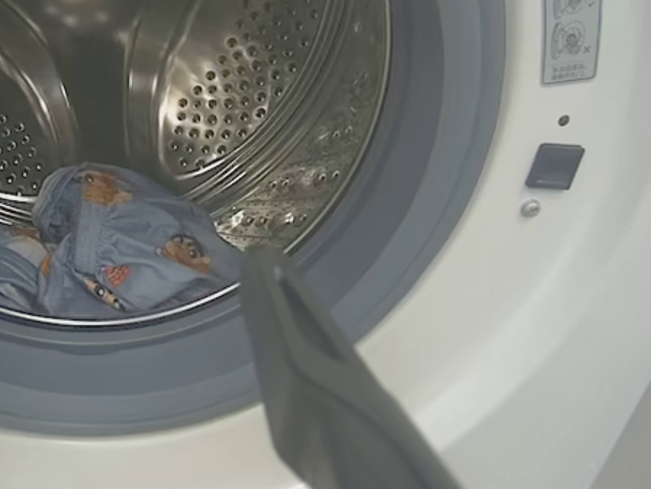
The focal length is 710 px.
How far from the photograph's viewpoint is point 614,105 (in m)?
0.339

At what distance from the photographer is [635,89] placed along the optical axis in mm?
333

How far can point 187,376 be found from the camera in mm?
364

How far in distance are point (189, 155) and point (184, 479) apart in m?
0.290

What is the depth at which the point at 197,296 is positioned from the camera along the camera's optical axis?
1.424 ft

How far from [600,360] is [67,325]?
0.279 m

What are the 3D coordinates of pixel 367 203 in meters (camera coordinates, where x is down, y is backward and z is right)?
(-0.020, -0.361, 0.019)

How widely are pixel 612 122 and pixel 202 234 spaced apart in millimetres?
276

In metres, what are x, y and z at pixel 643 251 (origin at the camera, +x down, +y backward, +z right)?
(0.001, -0.371, 0.138)

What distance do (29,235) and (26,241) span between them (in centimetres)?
1.3

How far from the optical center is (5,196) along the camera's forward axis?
0.543 meters

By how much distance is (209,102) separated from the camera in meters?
0.593

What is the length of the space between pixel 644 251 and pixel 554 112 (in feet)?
0.269

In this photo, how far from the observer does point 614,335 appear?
397 mm

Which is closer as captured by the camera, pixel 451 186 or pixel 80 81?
pixel 451 186

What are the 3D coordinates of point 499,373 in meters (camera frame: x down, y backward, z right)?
(0.062, -0.399, 0.082)

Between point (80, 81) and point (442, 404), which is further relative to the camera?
point (80, 81)

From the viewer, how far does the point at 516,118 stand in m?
0.330

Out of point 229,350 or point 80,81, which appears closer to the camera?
point 229,350

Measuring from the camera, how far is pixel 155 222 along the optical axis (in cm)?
50.2

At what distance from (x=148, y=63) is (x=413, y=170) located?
314 millimetres
